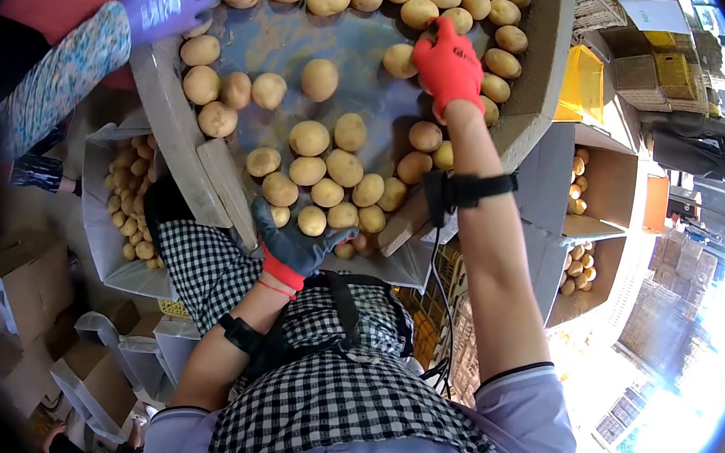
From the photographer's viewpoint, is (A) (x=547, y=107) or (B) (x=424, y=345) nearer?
(A) (x=547, y=107)

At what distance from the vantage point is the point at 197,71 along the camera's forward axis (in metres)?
0.276

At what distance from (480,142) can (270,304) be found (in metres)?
0.337

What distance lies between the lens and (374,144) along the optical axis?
423mm

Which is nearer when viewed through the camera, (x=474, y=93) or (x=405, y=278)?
(x=474, y=93)

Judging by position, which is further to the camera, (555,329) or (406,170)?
(555,329)

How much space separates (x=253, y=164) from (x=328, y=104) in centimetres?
14.3

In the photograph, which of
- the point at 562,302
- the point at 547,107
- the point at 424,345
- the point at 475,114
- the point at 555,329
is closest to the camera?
the point at 475,114

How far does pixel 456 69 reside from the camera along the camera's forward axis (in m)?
0.259

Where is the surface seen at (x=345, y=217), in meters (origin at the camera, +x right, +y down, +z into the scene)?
(-0.028, -0.015, 0.439)

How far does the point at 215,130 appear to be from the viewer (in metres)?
0.317

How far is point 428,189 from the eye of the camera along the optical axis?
0.325m

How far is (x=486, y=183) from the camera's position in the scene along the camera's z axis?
265 mm

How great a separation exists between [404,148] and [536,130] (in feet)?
0.725

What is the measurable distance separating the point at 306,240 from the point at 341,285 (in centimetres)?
10.1

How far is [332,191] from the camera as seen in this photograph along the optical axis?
416 millimetres

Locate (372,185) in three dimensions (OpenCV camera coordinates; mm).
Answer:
(16, -62, 406)

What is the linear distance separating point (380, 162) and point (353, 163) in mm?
70

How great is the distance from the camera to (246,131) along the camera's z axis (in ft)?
1.217

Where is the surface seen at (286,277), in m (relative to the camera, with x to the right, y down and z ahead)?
(-0.109, 0.074, 0.374)

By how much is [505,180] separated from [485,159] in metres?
0.035

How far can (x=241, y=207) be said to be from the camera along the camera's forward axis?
35.7 cm

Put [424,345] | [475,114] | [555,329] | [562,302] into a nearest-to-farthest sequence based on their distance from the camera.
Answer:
[475,114] → [555,329] → [562,302] → [424,345]
